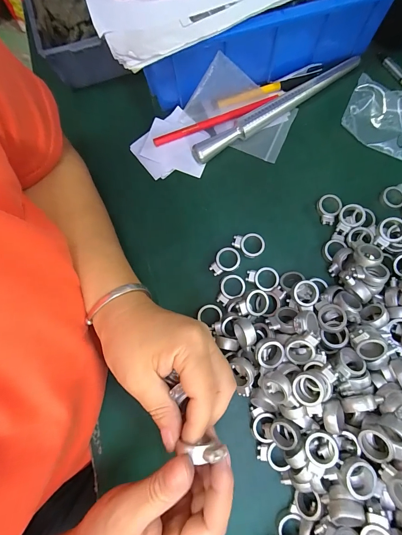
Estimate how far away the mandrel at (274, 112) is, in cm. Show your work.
Edges: (194, 158), (360, 58)
True span ≈ 22.9 cm
Span in the image = √((360 - 194)² + (158 - 58)²) = 194 px
Focal length ≈ 280 px
Depth = focal length × true span / span in the image = 280 × 22.9 / 194 = 33.1 cm
